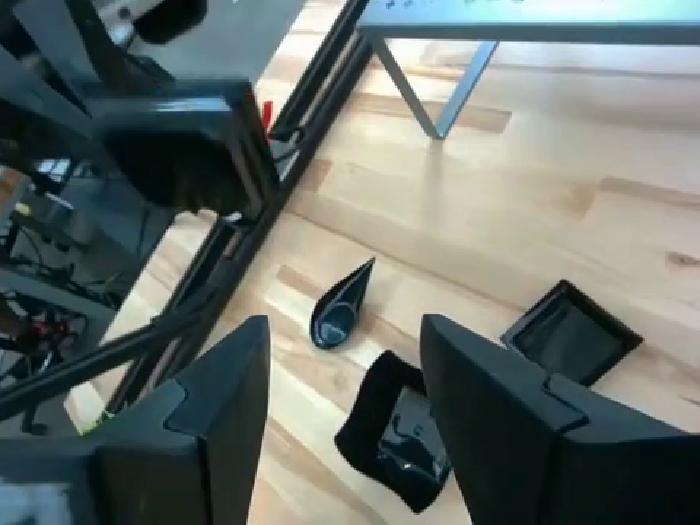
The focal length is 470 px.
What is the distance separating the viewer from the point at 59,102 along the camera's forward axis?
0.169m

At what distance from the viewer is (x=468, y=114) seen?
0.460 metres

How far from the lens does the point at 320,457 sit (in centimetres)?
40.2

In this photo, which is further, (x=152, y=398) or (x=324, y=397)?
(x=324, y=397)

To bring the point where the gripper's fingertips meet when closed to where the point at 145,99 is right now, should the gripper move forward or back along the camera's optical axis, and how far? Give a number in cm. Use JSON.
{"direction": "forward", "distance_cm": 3.6}

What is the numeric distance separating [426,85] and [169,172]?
1.320 feet

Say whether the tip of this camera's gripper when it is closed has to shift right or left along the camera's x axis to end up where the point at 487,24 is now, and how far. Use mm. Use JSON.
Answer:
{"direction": "right", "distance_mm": 79}

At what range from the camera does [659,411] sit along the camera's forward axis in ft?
0.989

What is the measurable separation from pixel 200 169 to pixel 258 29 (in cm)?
256.2

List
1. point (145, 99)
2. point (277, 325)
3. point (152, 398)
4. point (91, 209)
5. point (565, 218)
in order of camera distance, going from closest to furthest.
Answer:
point (152, 398)
point (145, 99)
point (565, 218)
point (277, 325)
point (91, 209)

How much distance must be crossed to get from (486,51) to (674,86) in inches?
6.62

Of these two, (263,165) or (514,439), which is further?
(263,165)

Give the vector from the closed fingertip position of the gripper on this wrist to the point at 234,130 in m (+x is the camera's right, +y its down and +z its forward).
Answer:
(-0.037, -0.058, 0.033)

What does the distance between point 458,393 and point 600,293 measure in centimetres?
29.7

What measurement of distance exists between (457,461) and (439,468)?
0.268 meters

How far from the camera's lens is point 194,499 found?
54 millimetres

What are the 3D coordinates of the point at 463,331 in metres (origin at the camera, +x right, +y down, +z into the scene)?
(0.022, 0.014, 0.097)

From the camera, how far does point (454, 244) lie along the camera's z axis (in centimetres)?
41.6

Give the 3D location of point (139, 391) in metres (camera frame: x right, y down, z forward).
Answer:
(-0.245, 0.150, 0.530)

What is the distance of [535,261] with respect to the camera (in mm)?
375

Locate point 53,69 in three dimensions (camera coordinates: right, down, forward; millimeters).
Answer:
(-124, -81, 186)

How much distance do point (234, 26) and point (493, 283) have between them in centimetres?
264.8

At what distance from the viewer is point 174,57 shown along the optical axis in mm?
2822

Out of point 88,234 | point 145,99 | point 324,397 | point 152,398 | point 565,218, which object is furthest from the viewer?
point 88,234

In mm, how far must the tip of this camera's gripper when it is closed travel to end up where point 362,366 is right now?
314

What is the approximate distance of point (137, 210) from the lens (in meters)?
1.884

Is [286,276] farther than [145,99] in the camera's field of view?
Yes
